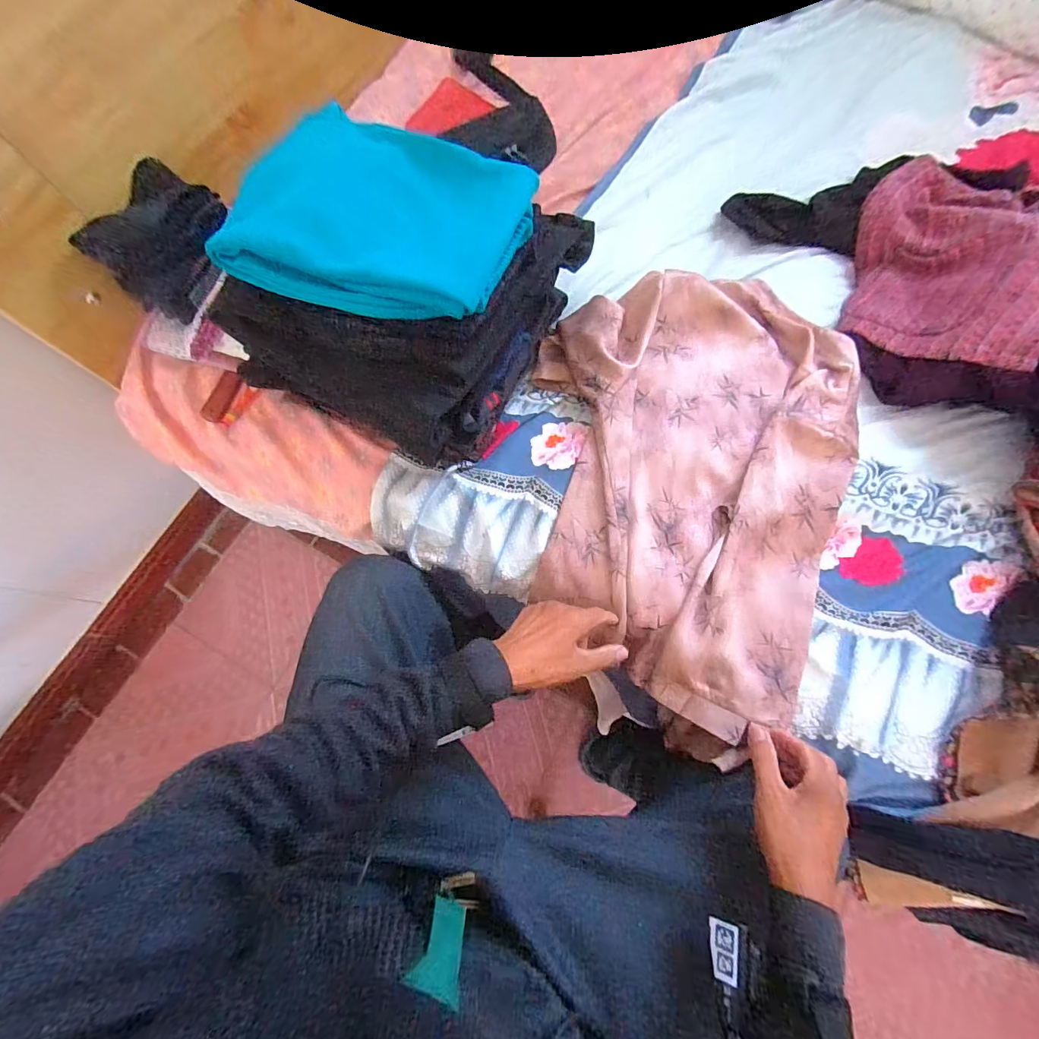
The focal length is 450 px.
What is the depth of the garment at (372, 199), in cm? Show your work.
Endpoints: (244, 174), (512, 262)
Real span ≈ 31.7 cm
Span in the image = √((512 − 244)² + (262 − 174)²) = 282 px
Distance = focal length × real span ÷ span in the image = 450 × 31.7 ÷ 282 = 50.6 cm
